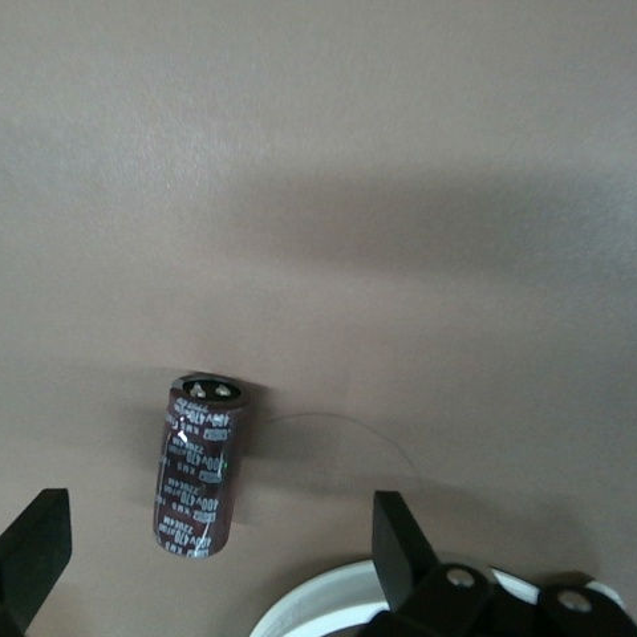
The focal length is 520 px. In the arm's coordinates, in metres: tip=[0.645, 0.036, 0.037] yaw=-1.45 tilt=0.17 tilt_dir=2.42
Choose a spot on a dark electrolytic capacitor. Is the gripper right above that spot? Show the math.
Dark electrolytic capacitor: pixel (206, 424)
Going straight down, the gripper lands at: (231, 489)
Gap right in the picture ≈ -0.007 m
Gap up in the picture ≈ 0.026 m
Picture right, in the arm's axes = (cos(yaw), sin(yaw)) = (cos(-1.45), sin(-1.45)) = (0.121, -0.993)
Picture up, in the arm's axes = (-sin(yaw), cos(yaw)) = (0.993, 0.121)
Move = gap right × picture right + gap up × picture up = -0.007 × (0.121, -0.993) + 0.026 × (0.993, 0.121) = (0.025, 0.010) m
Target = tip + move = (0.645, 0.036) + (0.025, 0.010) = (0.670, 0.046) m
Distance to move = √(0.025² + 0.010²) = 0.027 m
Lined up (within 0.02 m)? 0.027 ≥ 0.02, so no
